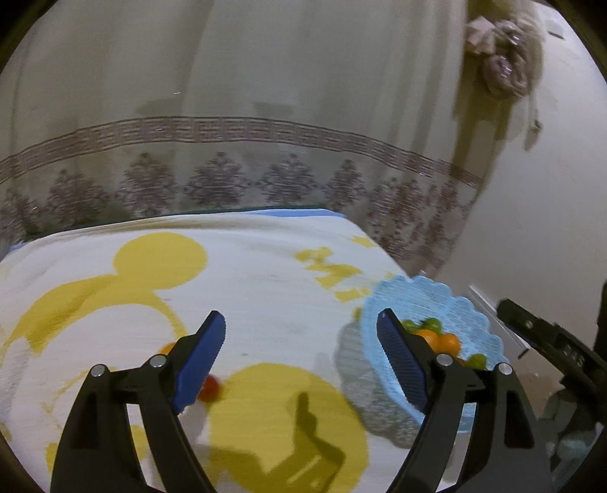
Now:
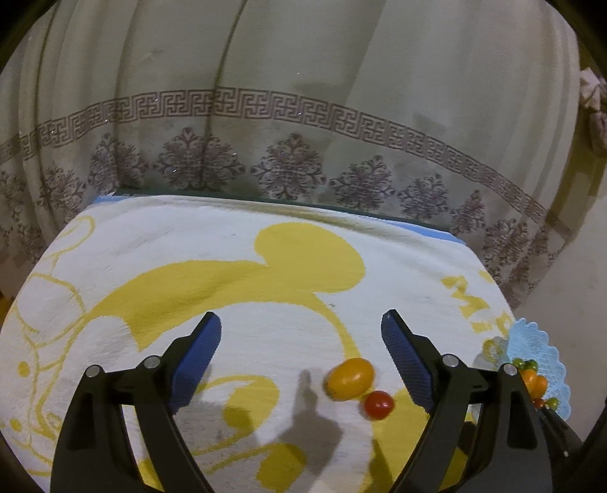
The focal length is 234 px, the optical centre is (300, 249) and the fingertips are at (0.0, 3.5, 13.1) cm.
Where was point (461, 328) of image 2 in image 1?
[320, 301]
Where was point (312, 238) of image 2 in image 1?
[161, 244]
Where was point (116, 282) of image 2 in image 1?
[22, 310]
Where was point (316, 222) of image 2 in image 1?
[169, 228]
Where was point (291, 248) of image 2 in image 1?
[142, 257]
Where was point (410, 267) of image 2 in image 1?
[259, 250]
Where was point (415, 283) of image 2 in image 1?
[261, 265]
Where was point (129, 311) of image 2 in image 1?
[29, 330]
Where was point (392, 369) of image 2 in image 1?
[222, 353]
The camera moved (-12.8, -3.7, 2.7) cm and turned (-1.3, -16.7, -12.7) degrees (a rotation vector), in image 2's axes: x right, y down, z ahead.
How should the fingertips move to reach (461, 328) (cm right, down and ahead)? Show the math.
In image 1: (320, 301)
Lens distortion: too large to triangulate
Depth ≈ 25.2 cm
Right of the camera ≈ 22.1 cm
Down from the camera ≈ 10.9 cm
From the fingertips = (right, down, depth) − fingertips = (22.1, 10.9, 25.2) − (0.0, 3.5, 13.1) = (22.1, 7.4, 12.1) cm
If I closed now, would that point be between the fingertips? no
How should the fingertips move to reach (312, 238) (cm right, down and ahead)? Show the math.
In image 1: (161, 244)
Lens distortion: too large to triangulate
Depth ≈ 34.6 cm
Right of the camera = (x − centre x) × depth ÷ focal length = (312 − 300) × 34.6 ÷ 234 = 1.8 cm
Down from the camera = (y − centre y) × depth ÷ focal length = (238 − 249) × 34.6 ÷ 234 = -1.6 cm
From the fingertips = (right, down, depth) − fingertips = (1.8, -1.6, 34.6) − (0.0, 3.5, 13.1) = (1.8, -5.1, 21.5) cm
If I closed now, would that point be between the fingertips? no
